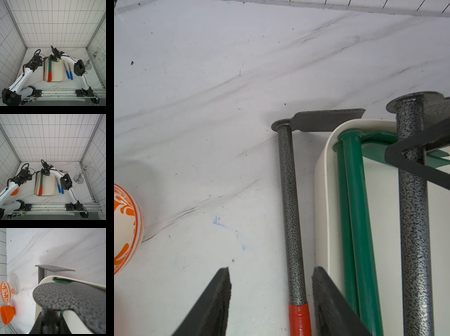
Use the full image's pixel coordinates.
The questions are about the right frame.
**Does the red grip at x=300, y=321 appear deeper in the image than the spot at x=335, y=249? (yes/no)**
no

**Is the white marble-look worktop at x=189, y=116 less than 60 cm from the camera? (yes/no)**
yes

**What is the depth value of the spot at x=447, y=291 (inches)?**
Roughly 11.1 in from the viewpoint.

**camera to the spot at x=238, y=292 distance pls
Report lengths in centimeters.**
Approximately 24.6 cm.

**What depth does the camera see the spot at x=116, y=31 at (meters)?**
Approximately 0.319 m.

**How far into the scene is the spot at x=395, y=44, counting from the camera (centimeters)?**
Its depth is about 38.9 cm.

